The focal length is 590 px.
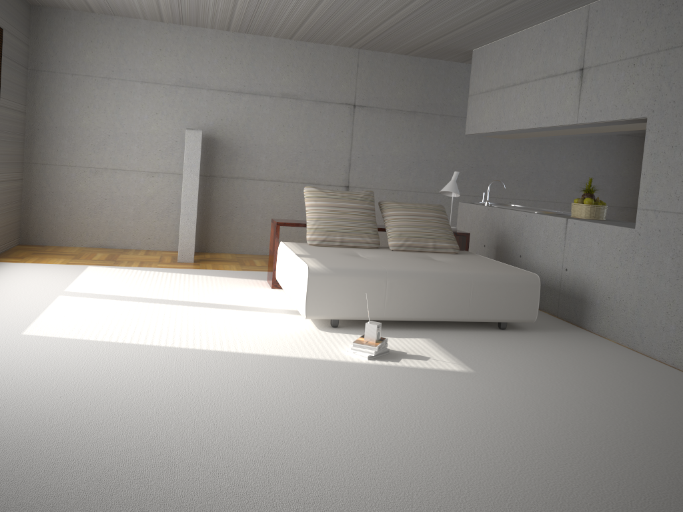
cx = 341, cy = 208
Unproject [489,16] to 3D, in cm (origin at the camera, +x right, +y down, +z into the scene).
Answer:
(164, -213, 652)

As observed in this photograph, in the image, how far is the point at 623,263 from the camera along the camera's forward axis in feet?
16.9

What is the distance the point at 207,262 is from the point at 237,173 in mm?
1482

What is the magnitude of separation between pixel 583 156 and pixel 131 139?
7.13m

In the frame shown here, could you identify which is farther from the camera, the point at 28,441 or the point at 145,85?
the point at 145,85

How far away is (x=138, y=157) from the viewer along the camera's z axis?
8.12 metres

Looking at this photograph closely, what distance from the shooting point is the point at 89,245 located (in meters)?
8.05

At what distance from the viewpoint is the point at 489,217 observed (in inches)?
295

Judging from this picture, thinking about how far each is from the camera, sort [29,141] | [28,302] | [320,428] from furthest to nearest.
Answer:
1. [29,141]
2. [28,302]
3. [320,428]

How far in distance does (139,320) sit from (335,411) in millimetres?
2156

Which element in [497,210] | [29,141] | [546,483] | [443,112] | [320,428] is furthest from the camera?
[443,112]

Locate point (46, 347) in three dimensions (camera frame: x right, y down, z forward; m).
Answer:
(-1.93, 0.90, 3.86)

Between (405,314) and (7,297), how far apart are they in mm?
3406

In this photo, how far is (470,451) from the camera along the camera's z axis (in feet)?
9.32

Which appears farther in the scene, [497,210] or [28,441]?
[497,210]

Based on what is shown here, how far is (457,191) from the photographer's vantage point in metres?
6.88

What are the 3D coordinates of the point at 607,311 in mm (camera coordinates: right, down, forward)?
(2391, 925, 5304)

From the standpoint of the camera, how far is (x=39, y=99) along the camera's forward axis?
306 inches

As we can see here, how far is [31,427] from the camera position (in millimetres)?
2732

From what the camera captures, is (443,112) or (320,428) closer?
(320,428)

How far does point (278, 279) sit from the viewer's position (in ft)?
19.9

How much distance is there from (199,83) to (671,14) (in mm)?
5812

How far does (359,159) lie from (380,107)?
33.3 inches
